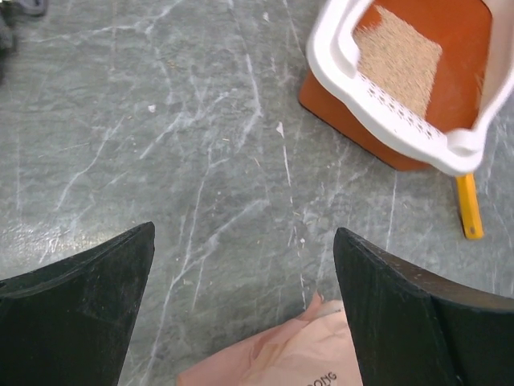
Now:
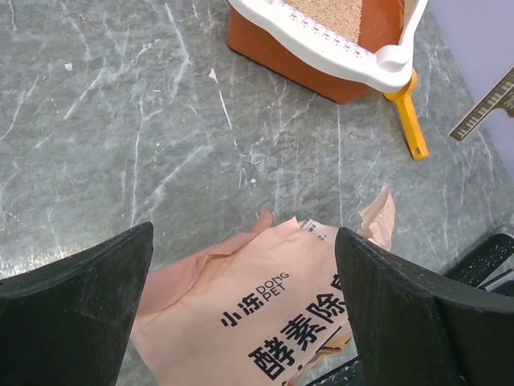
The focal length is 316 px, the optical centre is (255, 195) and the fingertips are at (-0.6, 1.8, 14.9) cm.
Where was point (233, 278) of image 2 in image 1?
[284, 370]
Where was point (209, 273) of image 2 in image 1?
[261, 360]
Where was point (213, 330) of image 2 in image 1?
out of view
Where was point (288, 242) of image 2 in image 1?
[337, 337]
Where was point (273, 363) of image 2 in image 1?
out of view
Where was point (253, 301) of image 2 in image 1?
out of view
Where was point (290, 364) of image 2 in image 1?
out of view
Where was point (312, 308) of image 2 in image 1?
out of view
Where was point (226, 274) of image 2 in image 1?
[277, 364]
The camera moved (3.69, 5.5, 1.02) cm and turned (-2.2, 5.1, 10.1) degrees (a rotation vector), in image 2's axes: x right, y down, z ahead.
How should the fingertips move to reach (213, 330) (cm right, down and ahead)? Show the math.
Same point in image 1: out of view, so can't triangulate
Depth ≈ 20.1 cm
Right of the camera = (x - centre x) * depth / focal length = (213 - 255) * 20.1 / 316 = -2.7 cm
Down from the camera = (y - centre y) * depth / focal length = (330 - 195) * 20.1 / 316 = 8.6 cm
From the fingertips = (right, down, depth) - fingertips = (-2.7, 8.6, 20.1) - (-0.6, 1.8, 14.9) = (-2.1, 6.8, 5.2) cm
If I closed now, would that point be between the fingertips? no
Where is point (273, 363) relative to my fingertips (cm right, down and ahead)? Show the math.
Same point in image 1: out of view, so can't triangulate
Depth ≈ 18.5 cm
Right of the camera = (x - centre x) * depth / focal length = (273 - 255) * 18.5 / 316 = 1.1 cm
Down from the camera = (y - centre y) * depth / focal length = (363 - 195) * 18.5 / 316 = 9.8 cm
From the fingertips = (right, down, depth) - fingertips = (1.1, 9.8, 18.5) - (-0.6, 1.8, 14.9) = (1.7, 8.0, 3.6) cm
If I closed now, would that point be between the fingertips? no
